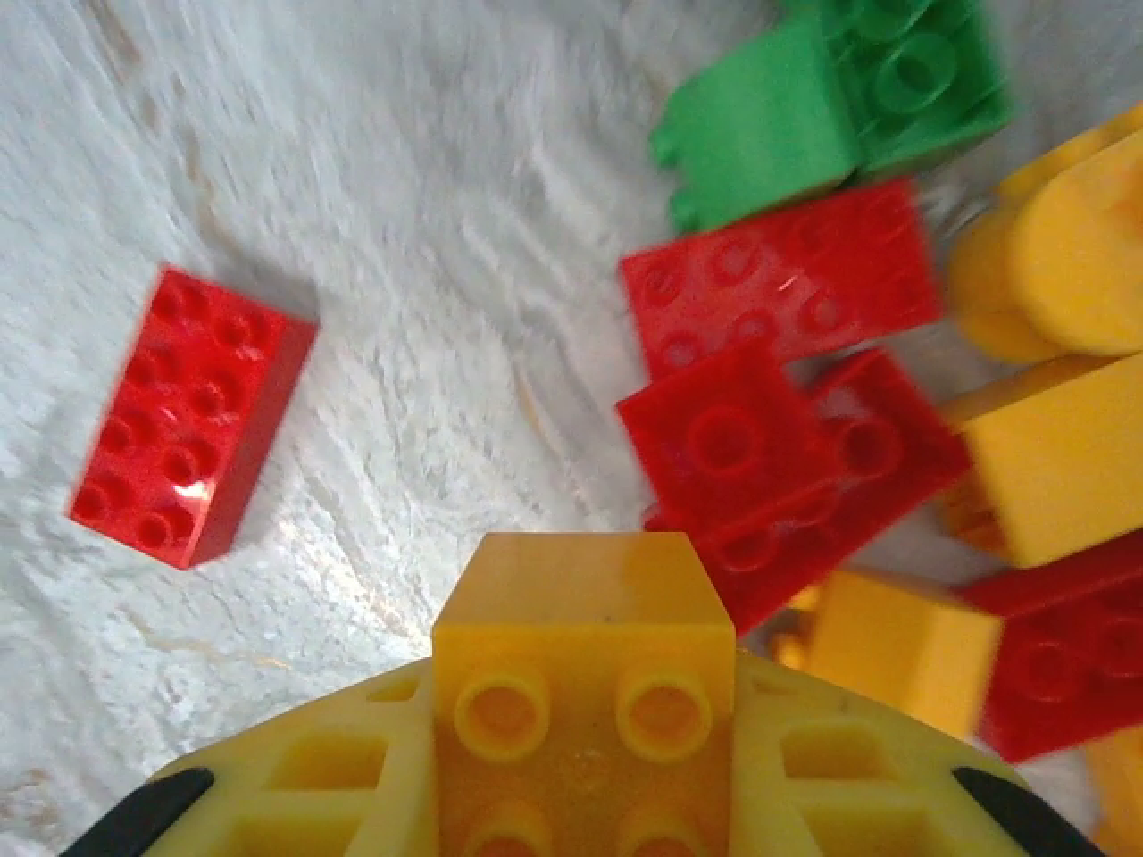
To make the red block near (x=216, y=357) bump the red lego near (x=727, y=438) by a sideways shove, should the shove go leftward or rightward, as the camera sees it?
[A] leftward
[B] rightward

B

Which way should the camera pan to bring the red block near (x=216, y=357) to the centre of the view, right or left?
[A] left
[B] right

A

